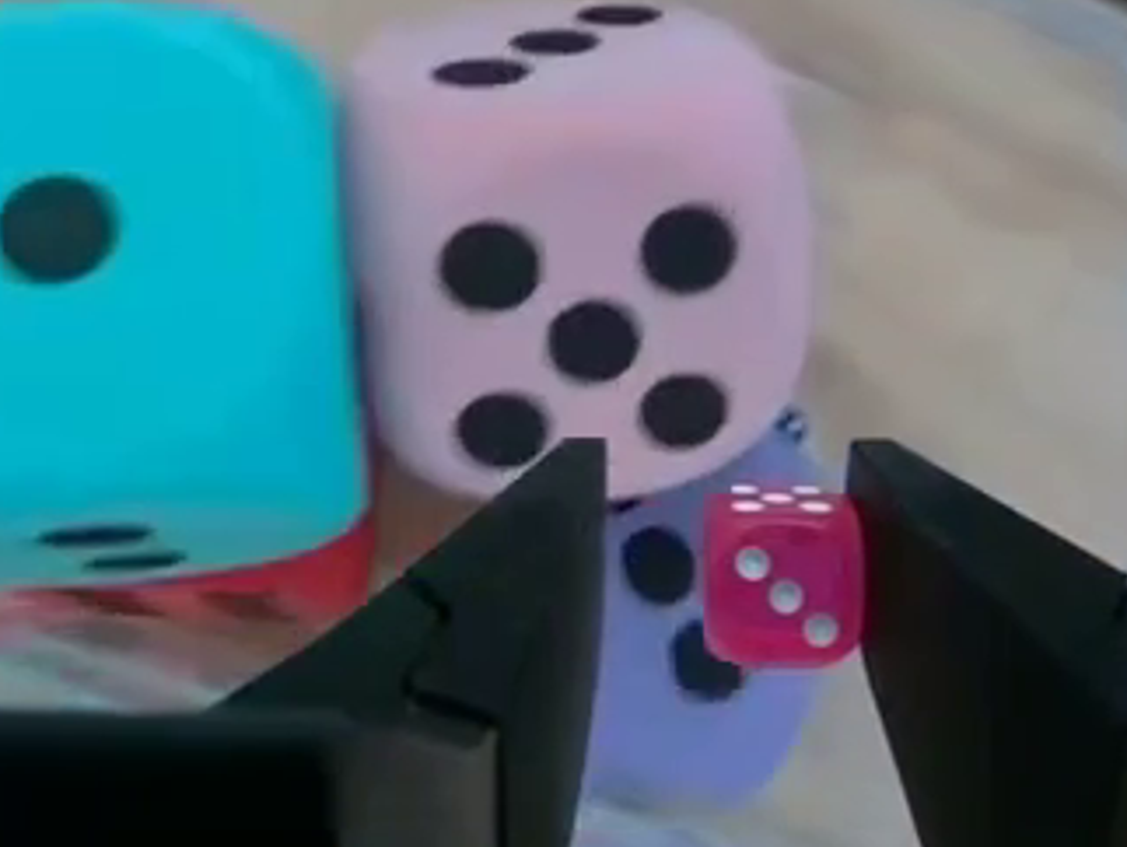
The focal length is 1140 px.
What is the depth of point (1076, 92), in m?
0.412
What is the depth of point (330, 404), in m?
0.169
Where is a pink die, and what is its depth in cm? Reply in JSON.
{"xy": [575, 176], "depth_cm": 18.2}
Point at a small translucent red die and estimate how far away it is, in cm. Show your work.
Location: (785, 568)
Edge pixels: (784, 488), (784, 666)
Apparent span = 666 - 488 = 178 px
Physical span ≈ 1.5 cm
Distance = focal length * physical span / apparent span = 1140 * 1.5 / 178 = 9.6 cm
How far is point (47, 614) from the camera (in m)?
0.289
